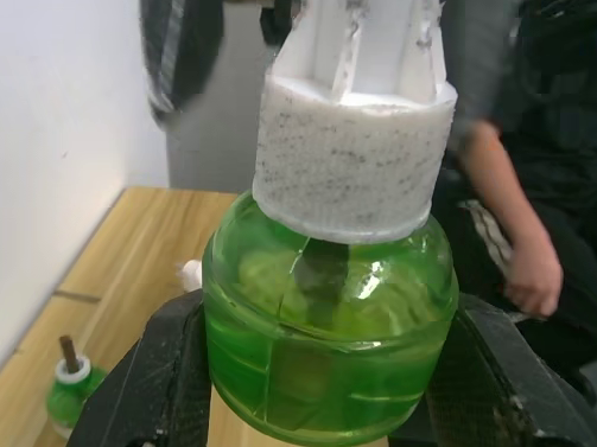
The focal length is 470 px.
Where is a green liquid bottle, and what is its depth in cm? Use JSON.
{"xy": [326, 332], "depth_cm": 6.5}
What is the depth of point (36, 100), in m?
0.38
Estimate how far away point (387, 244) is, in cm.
6.4
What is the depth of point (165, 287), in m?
0.45
